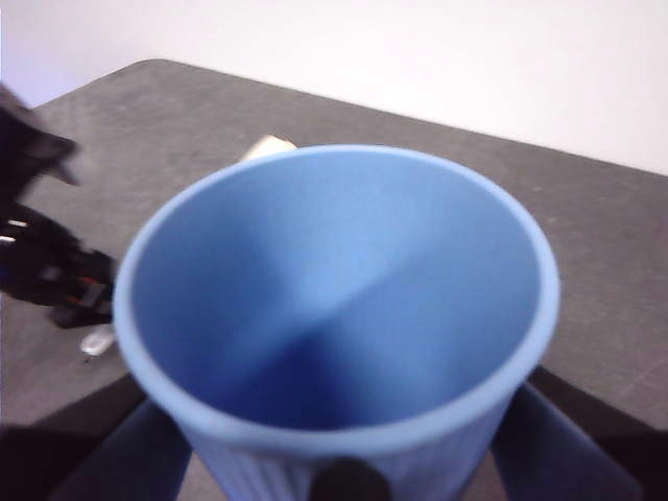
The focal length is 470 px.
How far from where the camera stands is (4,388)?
0.42m

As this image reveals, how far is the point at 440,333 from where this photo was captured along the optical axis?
0.12m

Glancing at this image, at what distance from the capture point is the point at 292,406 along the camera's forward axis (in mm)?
150

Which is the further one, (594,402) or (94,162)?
(94,162)

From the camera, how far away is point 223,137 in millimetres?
763

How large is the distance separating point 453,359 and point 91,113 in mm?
864

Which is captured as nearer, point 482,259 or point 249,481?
point 249,481

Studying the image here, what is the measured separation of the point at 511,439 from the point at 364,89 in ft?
2.64

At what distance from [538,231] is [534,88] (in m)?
0.71

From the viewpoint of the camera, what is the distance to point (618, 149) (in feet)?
2.34

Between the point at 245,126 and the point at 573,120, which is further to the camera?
the point at 245,126

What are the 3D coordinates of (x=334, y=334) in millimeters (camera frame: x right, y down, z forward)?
(-2, 26, 145)

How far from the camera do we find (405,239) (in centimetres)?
12.3

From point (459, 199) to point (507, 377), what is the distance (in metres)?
0.05

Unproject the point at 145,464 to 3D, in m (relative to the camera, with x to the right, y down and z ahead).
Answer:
(-0.037, 0.041, 0.089)

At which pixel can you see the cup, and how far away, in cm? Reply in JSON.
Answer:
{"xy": [335, 313], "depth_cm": 14.2}

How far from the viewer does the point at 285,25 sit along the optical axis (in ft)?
2.70

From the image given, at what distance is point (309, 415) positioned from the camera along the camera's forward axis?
0.15 metres
